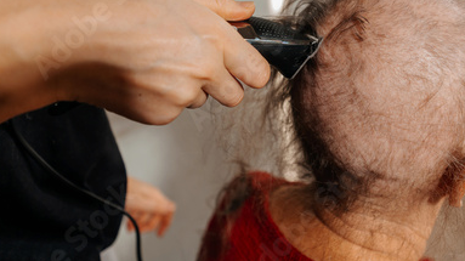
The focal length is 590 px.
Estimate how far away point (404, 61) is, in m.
0.373
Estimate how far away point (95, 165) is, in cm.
50.6
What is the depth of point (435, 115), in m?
0.374
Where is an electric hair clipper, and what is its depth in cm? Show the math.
Location: (265, 41)
Opposite edges: (49, 107), (321, 39)
Size in the image = √((321 - 49)² + (107 - 39)²) = 280 px
Real size ≈ 17.5 cm
Distance = focal length · real size / size in the image = 590 · 17.5 / 280 = 36.9 cm
